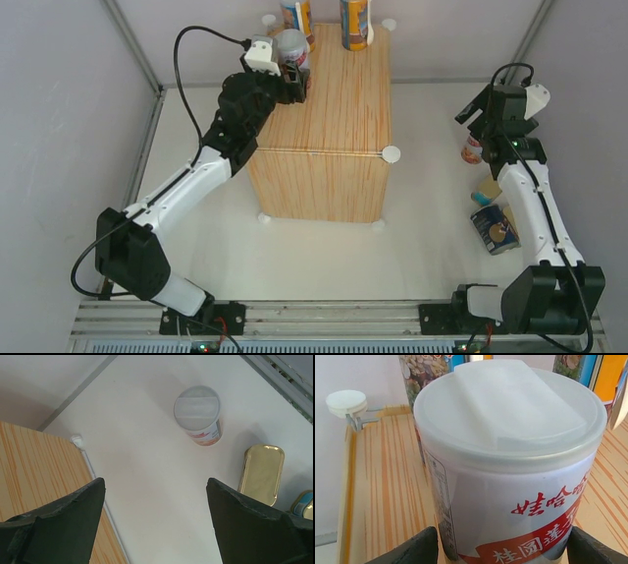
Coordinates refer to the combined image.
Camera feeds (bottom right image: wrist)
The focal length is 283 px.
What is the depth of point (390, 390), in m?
0.393
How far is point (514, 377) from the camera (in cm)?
10.5
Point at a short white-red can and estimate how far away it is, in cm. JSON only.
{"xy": [507, 484], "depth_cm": 8.0}
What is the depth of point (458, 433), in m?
0.081
